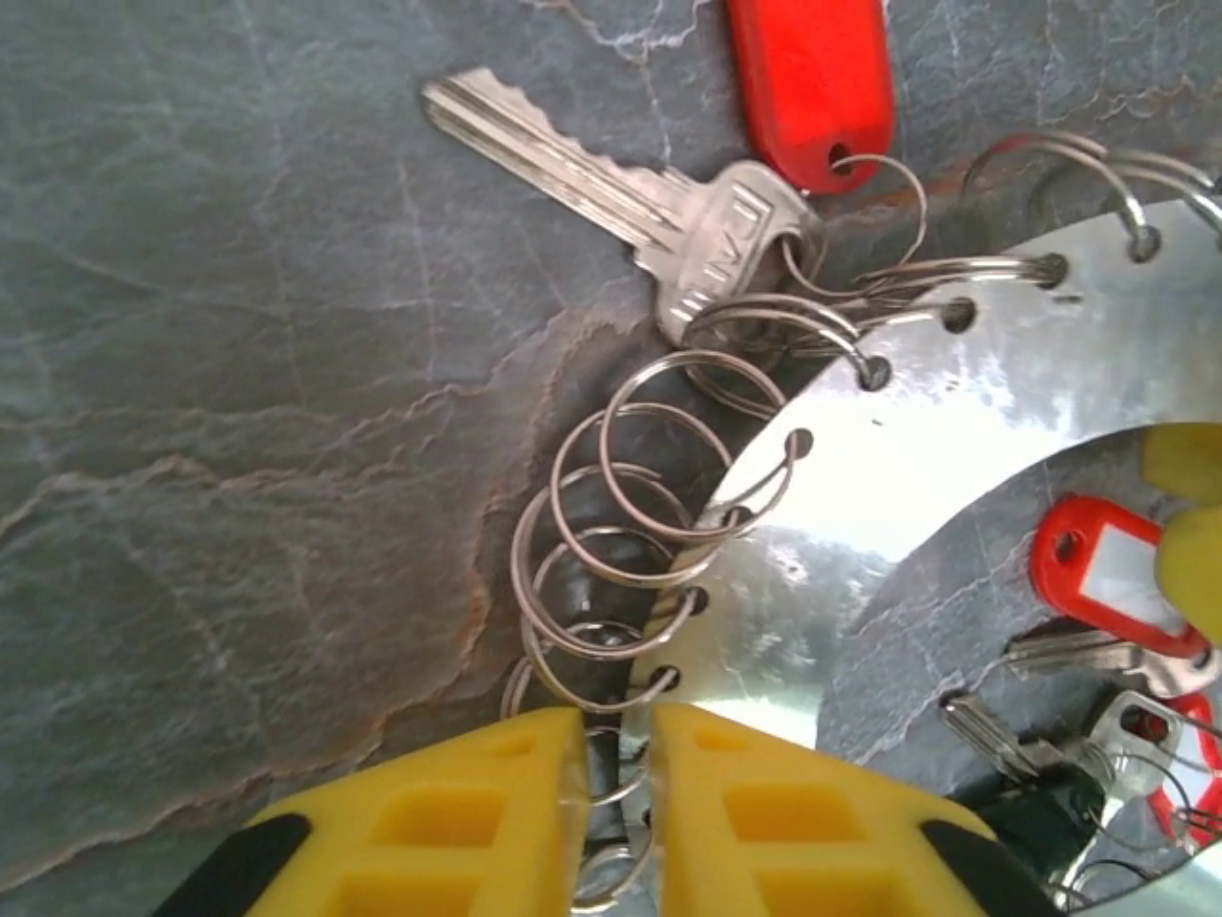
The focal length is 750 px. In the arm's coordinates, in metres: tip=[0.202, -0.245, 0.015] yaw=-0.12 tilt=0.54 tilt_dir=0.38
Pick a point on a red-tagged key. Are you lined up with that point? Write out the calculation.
Red-tagged key: pixel (1093, 553)
Spot straight below the gripper: (598, 725)
Error right in the picture ~ 0.095 m
Error up in the picture ~ 0.008 m
Picture right, in the arm's axes = (cos(yaw), sin(yaw)) = (cos(-0.12), sin(-0.12)) = (0.993, -0.120)
Picture up, in the arm's axes = (-sin(yaw), cos(yaw)) = (0.120, 0.993)
Move = error right * picture right + error up * picture up = 0.095 * (0.993, -0.120) + 0.008 * (0.120, 0.993) = (0.095, -0.003) m
Goal = tip + move = (0.202, -0.245) + (0.095, -0.003) = (0.297, -0.248) m
Length of the move = sqrt(0.095**2 + (-0.003)**2) = 0.095 m
Lined up (within 0.02 m)? 0.095 >= 0.02, so no
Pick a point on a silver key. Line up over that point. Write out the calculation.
Silver key: pixel (701, 237)
Spot straight below the gripper: (598, 725)
Error right in the picture ~ 0.016 m
Error up in the picture ~ 0.060 m
Picture right, in the arm's axes = (cos(yaw), sin(yaw)) = (cos(-0.12), sin(-0.12)) = (0.993, -0.120)
Picture up, in the arm's axes = (-sin(yaw), cos(yaw)) = (0.120, 0.993)
Move = error right * picture right + error up * picture up = 0.016 * (0.993, -0.120) + 0.060 * (0.120, 0.993) = (0.023, 0.058) m
Goal = tip + move = (0.202, -0.245) + (0.023, 0.058) = (0.225, -0.187) m
Length of the move = sqrt(0.023**2 + 0.058**2) = 0.062 m
Lined up before moving (within 0.02 m)? 0.062 >= 0.02, so no
